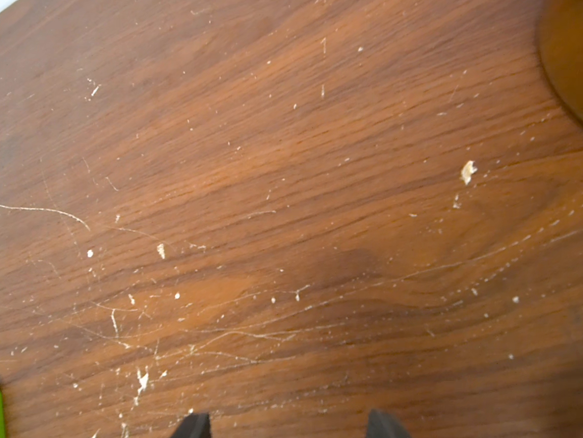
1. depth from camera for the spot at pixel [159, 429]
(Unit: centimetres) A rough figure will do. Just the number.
16
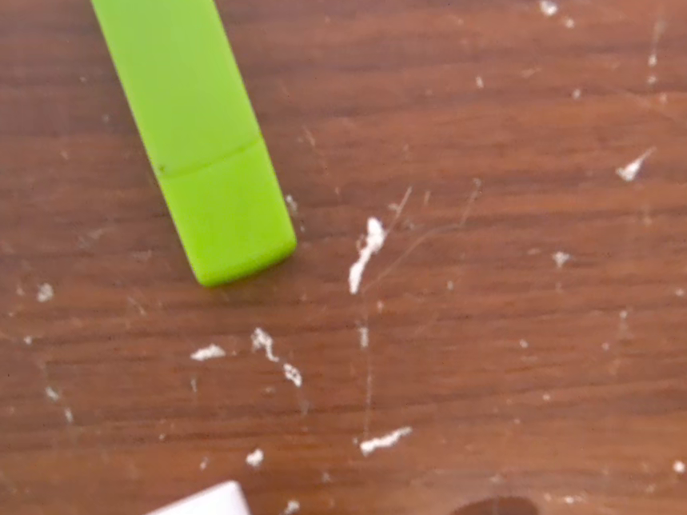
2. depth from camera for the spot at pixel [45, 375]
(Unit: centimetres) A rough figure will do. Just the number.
9
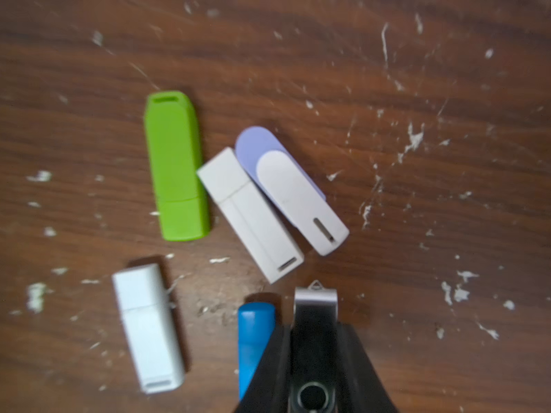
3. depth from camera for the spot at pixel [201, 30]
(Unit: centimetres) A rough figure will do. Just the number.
11
